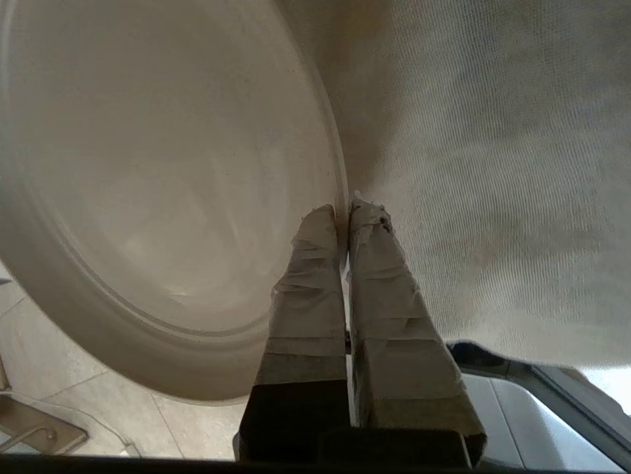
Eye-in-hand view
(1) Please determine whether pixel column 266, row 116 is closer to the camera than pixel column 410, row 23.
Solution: No.
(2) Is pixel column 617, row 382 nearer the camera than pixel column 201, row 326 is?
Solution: No.
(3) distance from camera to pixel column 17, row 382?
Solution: Pixel column 17, row 382 is at a depth of 158.4 centimetres.
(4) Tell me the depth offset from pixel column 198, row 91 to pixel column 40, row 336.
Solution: The difference in camera distance, pixel column 40, row 336 minus pixel column 198, row 91, is 120.8 centimetres.
